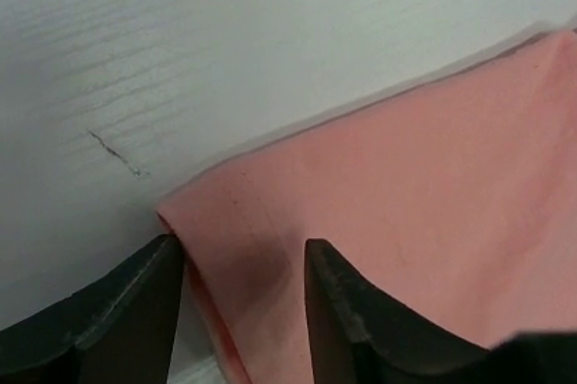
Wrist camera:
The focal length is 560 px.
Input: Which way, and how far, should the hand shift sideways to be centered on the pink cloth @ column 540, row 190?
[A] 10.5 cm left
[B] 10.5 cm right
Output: [B] 10.5 cm right
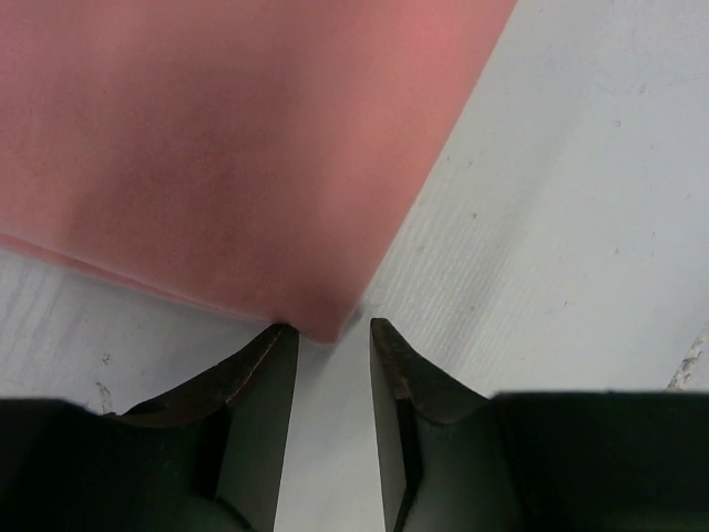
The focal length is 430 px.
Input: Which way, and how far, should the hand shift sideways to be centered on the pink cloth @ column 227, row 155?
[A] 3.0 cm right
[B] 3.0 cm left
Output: [B] 3.0 cm left
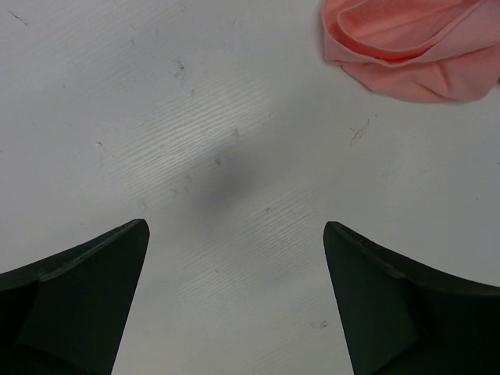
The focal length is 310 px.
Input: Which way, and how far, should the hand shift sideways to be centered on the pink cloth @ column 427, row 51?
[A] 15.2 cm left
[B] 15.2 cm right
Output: [B] 15.2 cm right
